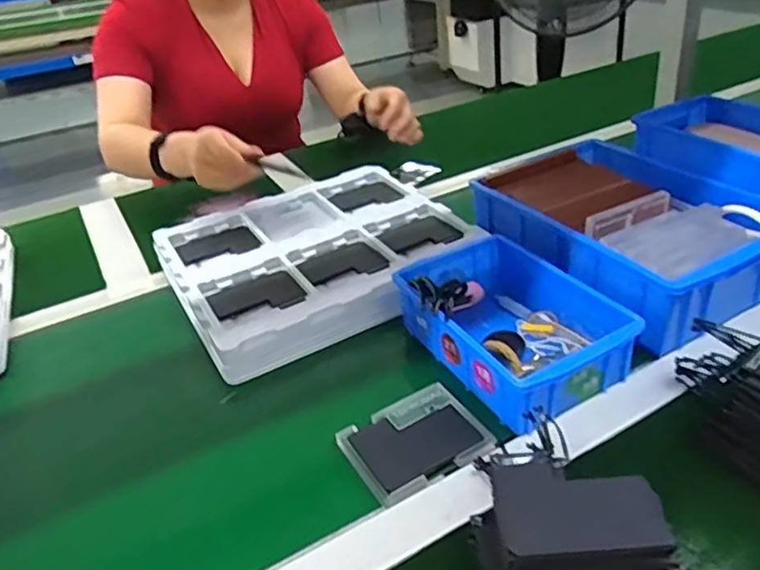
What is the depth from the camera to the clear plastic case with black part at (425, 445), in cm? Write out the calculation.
Edges: (356, 473), (469, 411)
Real span across the view ~ 10.4 cm
Apparent span = sqrt((469 - 356)**2 + (473 - 411)**2) = 129 px
Focal length ~ 630 px
Depth = focal length * real span / apparent span = 630 * 10.4 / 129 = 50.8 cm
